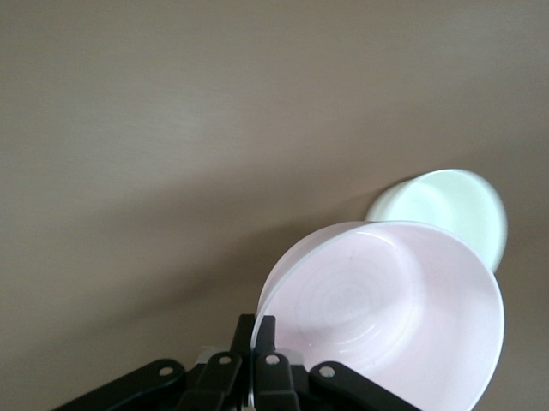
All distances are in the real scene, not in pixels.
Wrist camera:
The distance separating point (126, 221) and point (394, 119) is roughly 0.243 m.
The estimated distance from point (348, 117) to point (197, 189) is 0.142 m.
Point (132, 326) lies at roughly 0.269 m from the camera.
